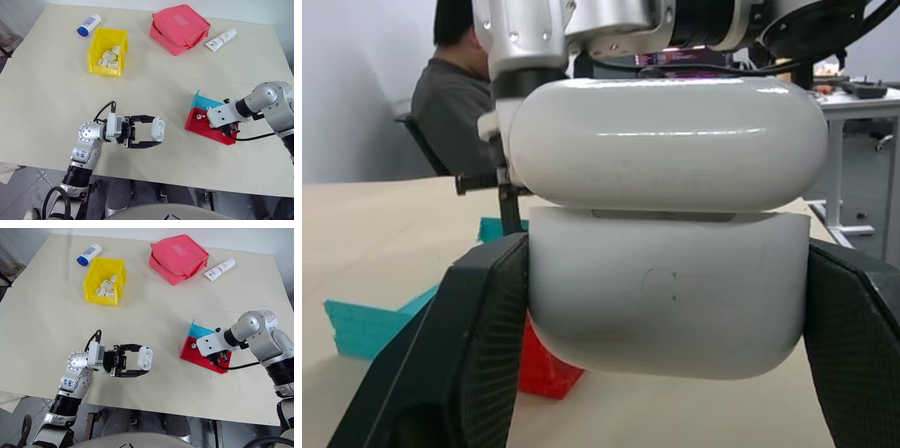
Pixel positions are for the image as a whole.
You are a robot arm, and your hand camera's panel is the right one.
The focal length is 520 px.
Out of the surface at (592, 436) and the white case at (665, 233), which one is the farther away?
The surface at (592, 436).
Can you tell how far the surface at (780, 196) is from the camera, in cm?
About 8.3 cm.
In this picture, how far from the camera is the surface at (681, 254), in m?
About 0.085 m.
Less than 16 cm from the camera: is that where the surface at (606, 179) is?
Yep.
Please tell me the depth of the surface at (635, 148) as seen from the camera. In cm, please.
About 8.3 cm.
